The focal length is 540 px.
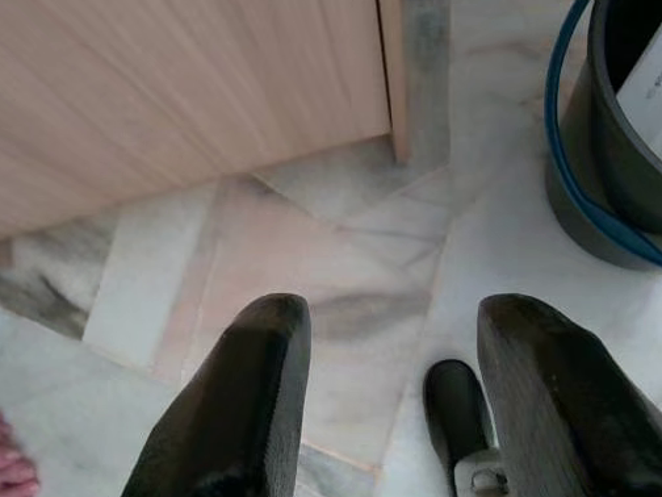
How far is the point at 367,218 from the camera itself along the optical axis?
2.178 feet

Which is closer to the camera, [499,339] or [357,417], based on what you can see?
[499,339]

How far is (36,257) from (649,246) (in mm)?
745

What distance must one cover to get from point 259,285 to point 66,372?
288 mm

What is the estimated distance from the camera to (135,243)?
71.6cm

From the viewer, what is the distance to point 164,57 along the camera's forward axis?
0.422 metres

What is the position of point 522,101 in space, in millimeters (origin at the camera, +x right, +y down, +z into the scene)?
(239, -183, 660)

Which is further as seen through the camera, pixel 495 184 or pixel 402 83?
pixel 495 184

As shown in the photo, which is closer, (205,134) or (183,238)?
(205,134)

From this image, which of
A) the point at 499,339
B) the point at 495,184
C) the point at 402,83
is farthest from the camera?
the point at 495,184

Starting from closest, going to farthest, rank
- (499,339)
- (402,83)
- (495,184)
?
(499,339) < (402,83) < (495,184)

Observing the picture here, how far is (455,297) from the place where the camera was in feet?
2.073

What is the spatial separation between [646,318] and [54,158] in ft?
2.163

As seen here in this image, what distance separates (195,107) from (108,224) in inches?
11.96

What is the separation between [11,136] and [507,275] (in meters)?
0.529

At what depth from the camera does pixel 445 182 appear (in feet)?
2.154

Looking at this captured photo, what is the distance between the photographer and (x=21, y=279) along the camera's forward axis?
29.23 inches

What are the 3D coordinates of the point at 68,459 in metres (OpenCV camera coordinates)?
(-0.338, 0.273, 0.685)

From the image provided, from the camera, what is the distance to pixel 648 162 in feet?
1.185

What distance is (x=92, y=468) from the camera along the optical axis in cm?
67.7

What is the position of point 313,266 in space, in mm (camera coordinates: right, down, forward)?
(-21, 23, 666)

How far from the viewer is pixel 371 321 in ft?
2.110

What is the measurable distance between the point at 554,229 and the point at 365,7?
360 millimetres
